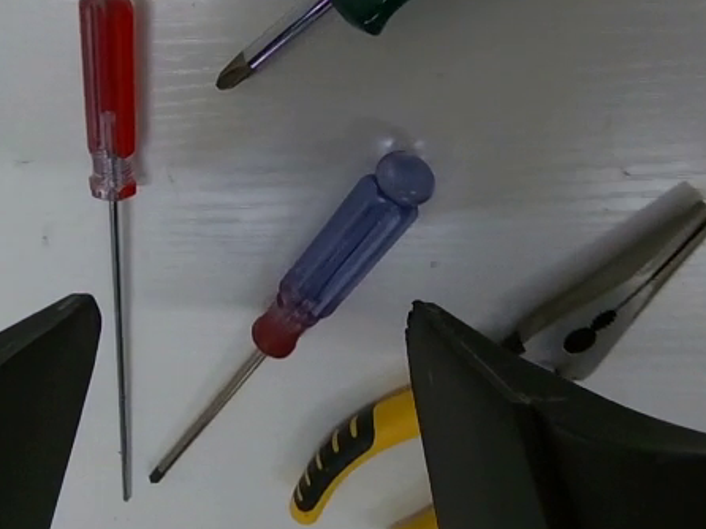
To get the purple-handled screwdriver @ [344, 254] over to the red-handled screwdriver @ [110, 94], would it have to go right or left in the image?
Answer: Left.
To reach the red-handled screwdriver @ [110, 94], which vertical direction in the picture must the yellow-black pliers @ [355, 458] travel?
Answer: Up.
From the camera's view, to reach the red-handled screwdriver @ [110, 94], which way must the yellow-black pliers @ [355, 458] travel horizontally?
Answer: Left.
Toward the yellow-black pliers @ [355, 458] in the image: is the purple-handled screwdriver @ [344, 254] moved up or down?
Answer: Down.
